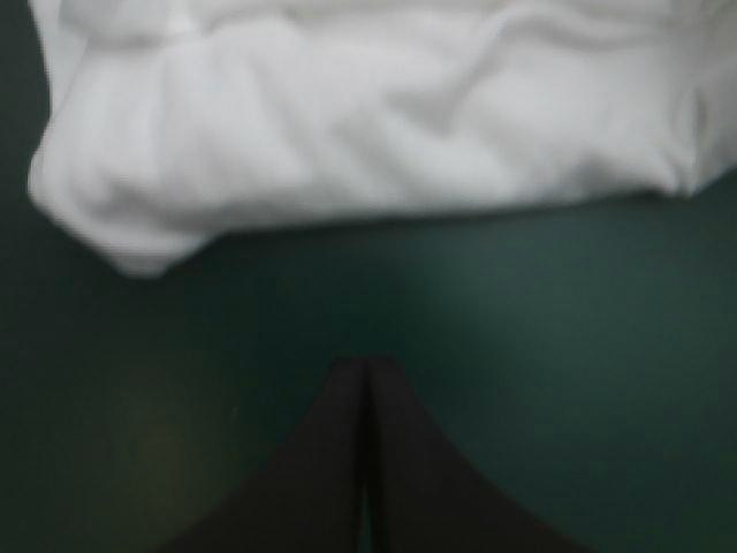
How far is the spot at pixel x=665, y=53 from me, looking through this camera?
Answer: 0.206 meters.
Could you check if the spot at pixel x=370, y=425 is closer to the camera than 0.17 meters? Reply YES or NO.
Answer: YES.
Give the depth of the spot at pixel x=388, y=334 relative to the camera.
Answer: 0.211 meters.
